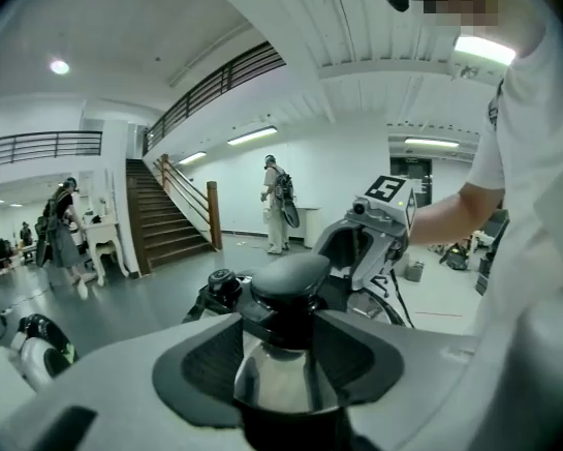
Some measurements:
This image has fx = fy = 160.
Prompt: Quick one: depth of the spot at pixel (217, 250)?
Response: Approx. 279.3 cm

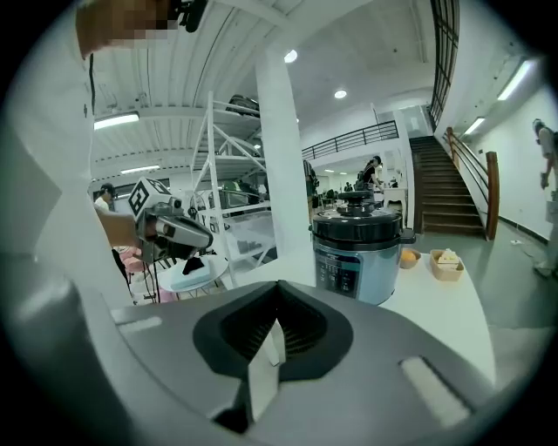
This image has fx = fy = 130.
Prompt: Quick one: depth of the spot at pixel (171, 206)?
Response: Approx. 22.1 cm

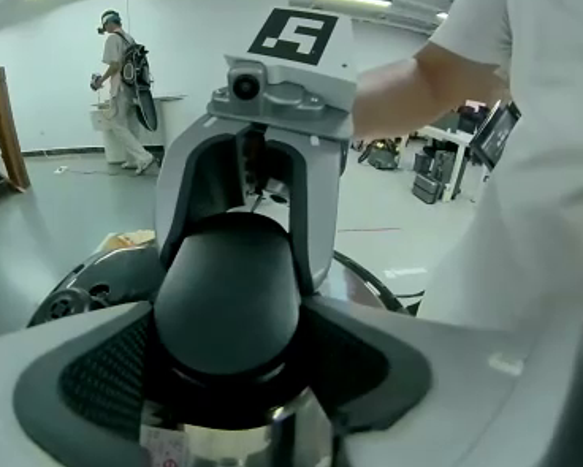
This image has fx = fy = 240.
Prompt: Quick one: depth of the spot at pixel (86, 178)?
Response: Approx. 184.9 cm

